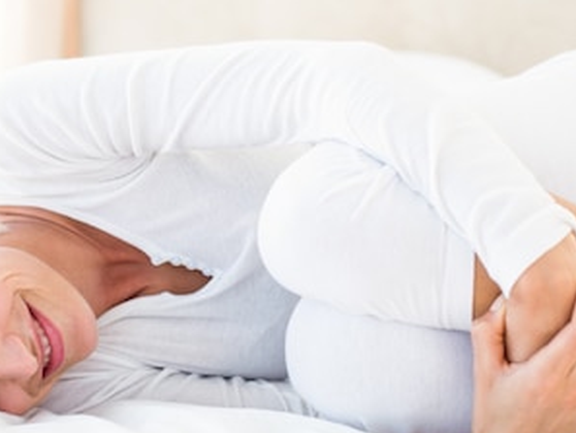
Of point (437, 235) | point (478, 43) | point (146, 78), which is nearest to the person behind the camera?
point (437, 235)

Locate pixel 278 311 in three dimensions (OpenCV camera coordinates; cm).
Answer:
(-1, 11, 138)

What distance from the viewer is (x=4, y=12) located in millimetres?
2837

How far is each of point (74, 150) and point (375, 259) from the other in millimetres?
401

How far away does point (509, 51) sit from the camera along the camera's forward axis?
2728 millimetres

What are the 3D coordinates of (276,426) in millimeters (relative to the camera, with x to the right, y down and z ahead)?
(-11, 189, 1103)

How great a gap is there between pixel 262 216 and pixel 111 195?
0.91 feet

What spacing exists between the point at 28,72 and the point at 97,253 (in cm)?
23

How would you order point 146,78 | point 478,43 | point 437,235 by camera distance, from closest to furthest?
point 437,235 → point 146,78 → point 478,43

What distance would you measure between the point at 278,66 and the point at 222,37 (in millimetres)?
1685

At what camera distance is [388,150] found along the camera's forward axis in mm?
1062

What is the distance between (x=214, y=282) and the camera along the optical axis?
136 centimetres

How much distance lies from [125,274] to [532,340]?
0.55m

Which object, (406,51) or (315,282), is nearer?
(315,282)

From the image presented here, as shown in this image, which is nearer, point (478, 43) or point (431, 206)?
point (431, 206)

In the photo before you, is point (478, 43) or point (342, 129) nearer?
point (342, 129)

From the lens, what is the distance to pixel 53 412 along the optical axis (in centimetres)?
123

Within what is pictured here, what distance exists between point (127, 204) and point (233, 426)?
37cm

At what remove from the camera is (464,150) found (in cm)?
104

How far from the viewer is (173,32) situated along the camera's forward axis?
112 inches

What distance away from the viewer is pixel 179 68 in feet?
3.97

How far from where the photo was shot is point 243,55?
3.95 feet

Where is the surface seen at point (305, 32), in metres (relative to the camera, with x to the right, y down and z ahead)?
(0.04, -0.42, 2.79)
